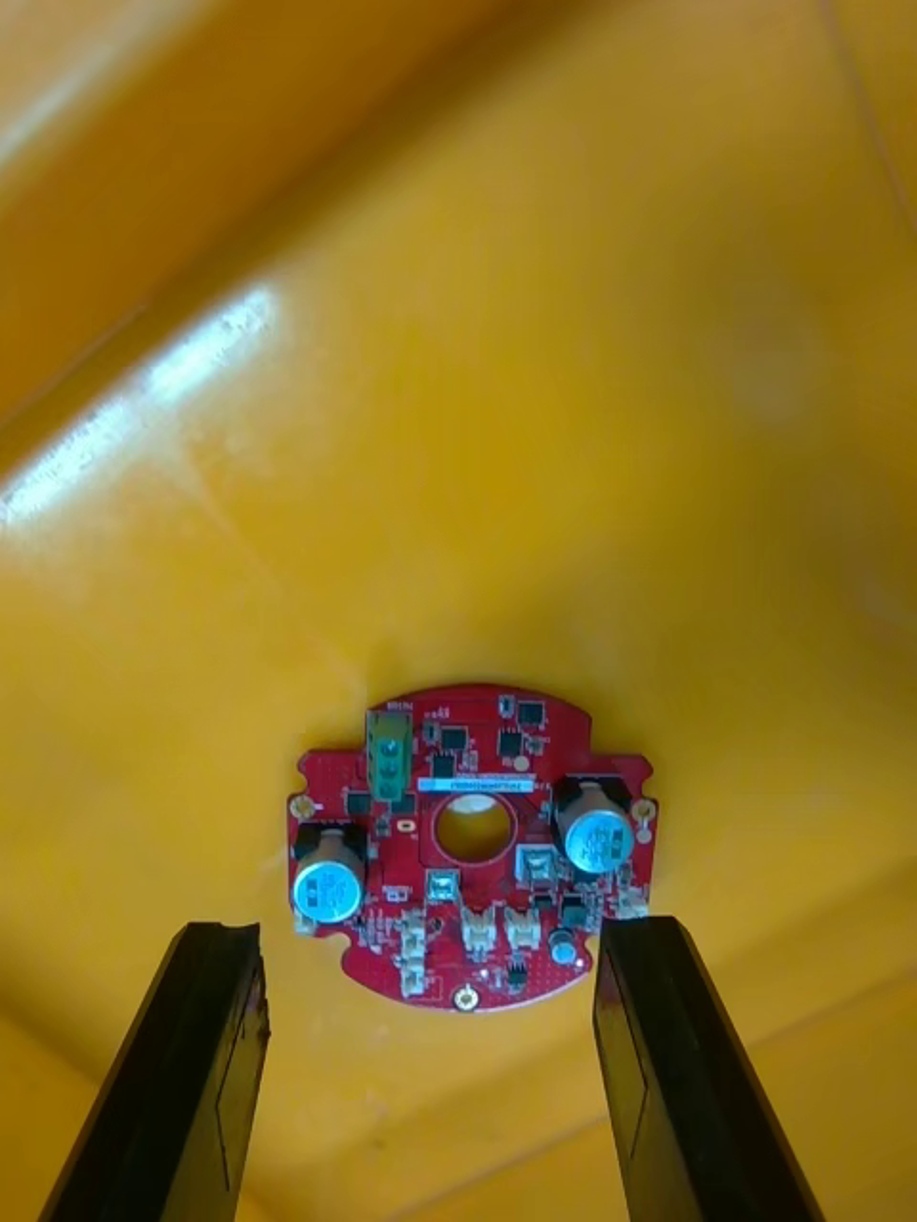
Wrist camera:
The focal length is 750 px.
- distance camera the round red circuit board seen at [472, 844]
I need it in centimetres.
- The round red circuit board seen at [472, 844] sits about 18.9 centimetres away.
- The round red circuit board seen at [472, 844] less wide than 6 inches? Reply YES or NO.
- YES
